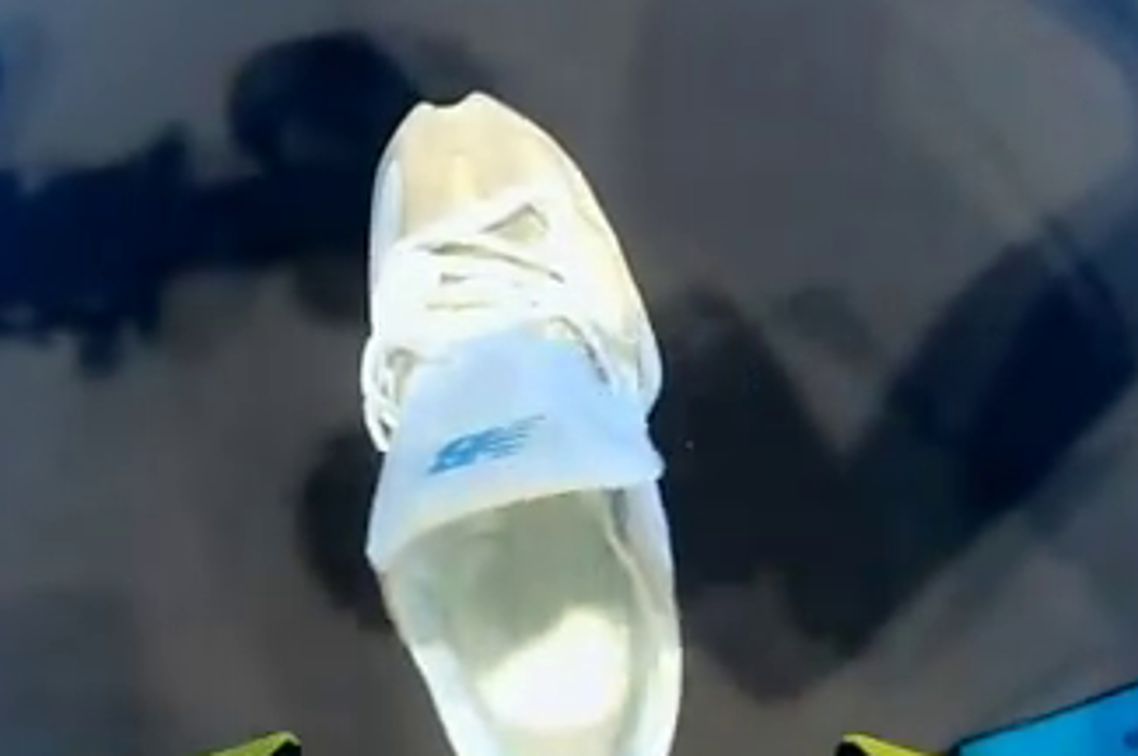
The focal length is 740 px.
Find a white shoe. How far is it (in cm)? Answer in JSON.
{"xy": [523, 558], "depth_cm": 23.4}
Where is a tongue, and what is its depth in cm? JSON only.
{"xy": [516, 418], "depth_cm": 17.4}
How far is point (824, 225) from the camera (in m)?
0.318
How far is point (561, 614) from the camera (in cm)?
23.8
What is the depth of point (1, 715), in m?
0.324
